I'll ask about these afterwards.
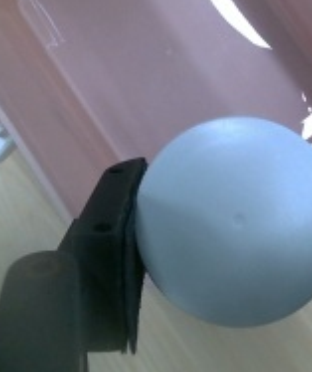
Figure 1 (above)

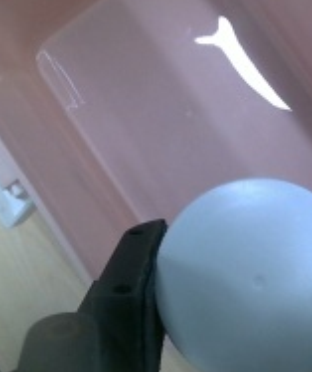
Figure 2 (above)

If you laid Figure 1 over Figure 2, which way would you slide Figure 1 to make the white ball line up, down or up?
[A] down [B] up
[A] down
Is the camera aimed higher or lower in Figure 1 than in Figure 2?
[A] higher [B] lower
[B] lower
